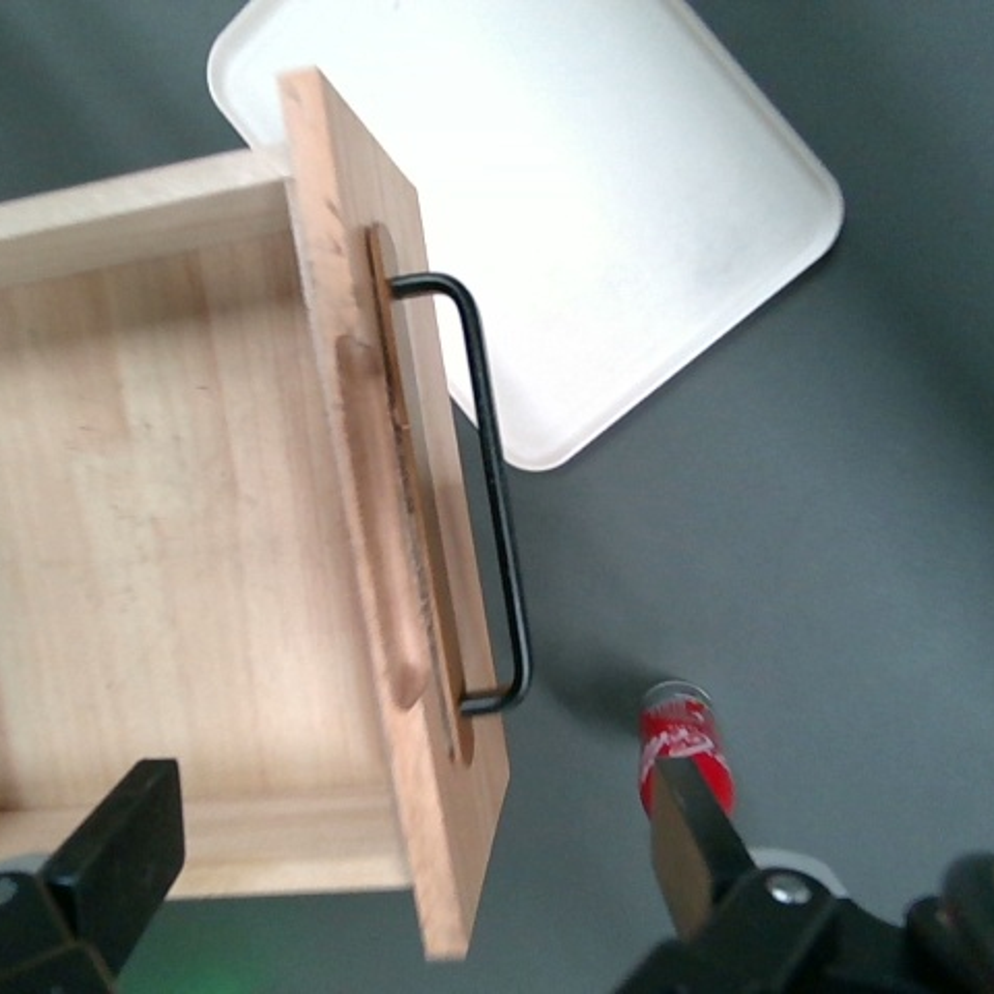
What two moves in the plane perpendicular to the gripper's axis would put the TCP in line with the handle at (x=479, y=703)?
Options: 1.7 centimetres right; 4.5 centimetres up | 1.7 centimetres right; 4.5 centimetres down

1.7 centimetres right; 4.5 centimetres down

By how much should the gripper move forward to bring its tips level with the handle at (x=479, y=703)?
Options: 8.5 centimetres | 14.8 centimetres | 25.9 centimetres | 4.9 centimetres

14.8 centimetres

